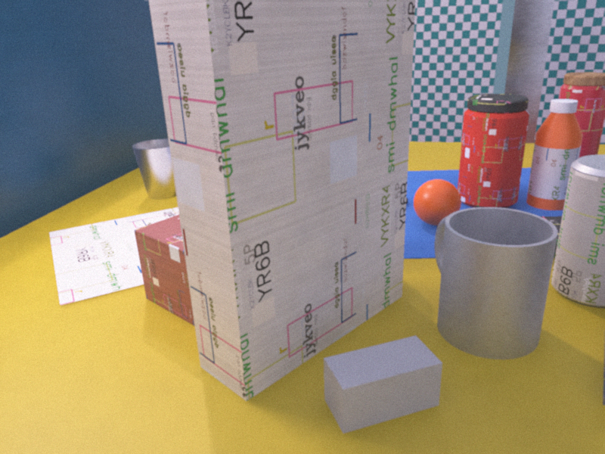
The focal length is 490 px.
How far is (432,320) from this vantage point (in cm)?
42.3

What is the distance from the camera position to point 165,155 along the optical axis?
722 millimetres

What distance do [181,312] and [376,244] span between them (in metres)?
0.181

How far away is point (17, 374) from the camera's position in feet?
1.234

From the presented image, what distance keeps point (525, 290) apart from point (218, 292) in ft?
0.704

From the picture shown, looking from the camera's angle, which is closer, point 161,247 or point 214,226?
point 214,226

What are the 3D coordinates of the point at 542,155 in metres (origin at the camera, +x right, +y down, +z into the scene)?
(0.307, -0.091, 0.631)

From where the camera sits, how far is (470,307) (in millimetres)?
365

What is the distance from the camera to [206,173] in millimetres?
289

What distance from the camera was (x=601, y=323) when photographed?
0.409 m

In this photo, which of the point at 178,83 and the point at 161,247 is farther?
the point at 161,247

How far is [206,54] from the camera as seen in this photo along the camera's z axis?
256 mm

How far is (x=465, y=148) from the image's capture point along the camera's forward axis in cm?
64.9

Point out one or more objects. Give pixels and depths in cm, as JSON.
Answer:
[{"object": "ball", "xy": [436, 201], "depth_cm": 58.0}, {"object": "block", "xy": [381, 383], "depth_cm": 30.5}, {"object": "mug", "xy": [494, 280], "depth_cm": 34.8}, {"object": "bottle", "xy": [554, 156], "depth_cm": 62.1}]

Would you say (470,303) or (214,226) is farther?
(470,303)

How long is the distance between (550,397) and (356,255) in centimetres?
16.6

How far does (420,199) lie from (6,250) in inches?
19.82

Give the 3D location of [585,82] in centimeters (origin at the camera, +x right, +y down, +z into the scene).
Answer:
(42.5, -21.6, 74.0)
